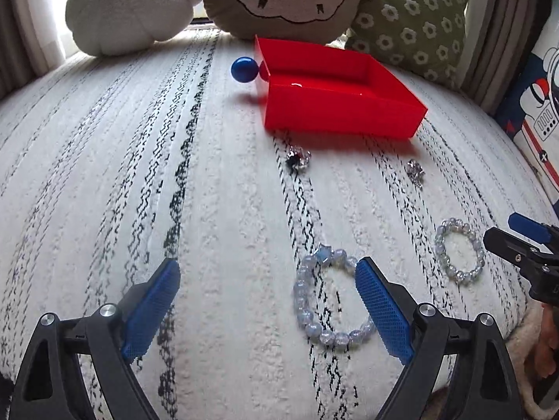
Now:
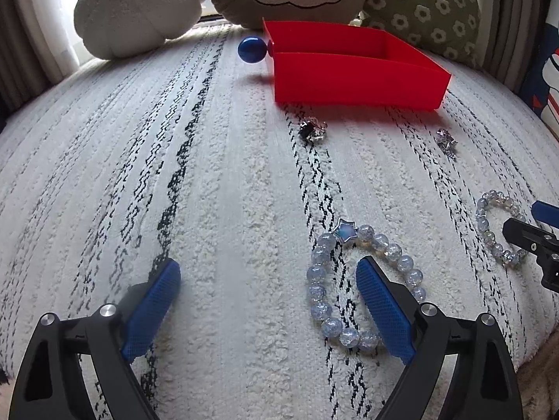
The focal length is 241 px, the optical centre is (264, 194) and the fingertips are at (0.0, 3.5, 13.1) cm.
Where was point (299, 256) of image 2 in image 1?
[286, 273]
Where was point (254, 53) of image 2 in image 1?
[245, 73]
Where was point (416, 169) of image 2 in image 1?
[386, 198]
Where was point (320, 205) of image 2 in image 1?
[303, 230]
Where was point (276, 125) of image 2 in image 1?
[265, 151]
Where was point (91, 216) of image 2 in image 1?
[95, 230]
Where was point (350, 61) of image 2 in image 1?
[337, 97]
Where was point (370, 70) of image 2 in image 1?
[354, 105]
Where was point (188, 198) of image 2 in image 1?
[190, 220]
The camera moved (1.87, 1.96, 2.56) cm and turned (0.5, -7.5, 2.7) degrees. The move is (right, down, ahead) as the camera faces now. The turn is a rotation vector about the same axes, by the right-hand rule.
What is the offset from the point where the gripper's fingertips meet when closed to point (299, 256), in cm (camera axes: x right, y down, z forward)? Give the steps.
In image 1: (286, 273)
Lens distortion: small
Corrected for the turn = (286, 273) rotated by (-0.5, 7.5, -2.7) degrees = (322, 275)
Disparity in x = 322 - 299 = 23 px
Pixels from centre = 322 - 264 = 58 px
Depth = (focal length · move right - pixels from centre · move ahead) / disparity = (241 · 1.87 - 58 · 2.56) / 23 = (450.67 - 148.48) / 23 = 302.19 / 23 = 13.1 cm
Right of the camera = (x - centre x) · depth / focal length = (299 - 264) · 13.1 / 241 = 1.9 cm
Down from the camera = (y - centre y) · depth / focal length = (256 - 194) · 13.1 / 241 = 3.4 cm
Offset = (right, down, depth) - fingertips = (1.9, 3.4, 13.1) - (0.0, 3.5, 13.1) = (1.9, -0.1, 0.0) cm
Between the fingers? yes
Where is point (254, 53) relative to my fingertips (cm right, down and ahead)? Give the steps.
In image 1: (245, 73)
Lens distortion: too large to triangulate
Depth by eye ≈ 24.2 cm
Right of the camera ≈ -1.2 cm
Down from the camera ≈ -16.2 cm
Offset = (right, down, depth) - fingertips = (-1.2, -16.2, 24.2) - (0.0, 3.5, 13.1) = (-1.2, -19.7, 11.1) cm
Between the fingers? no
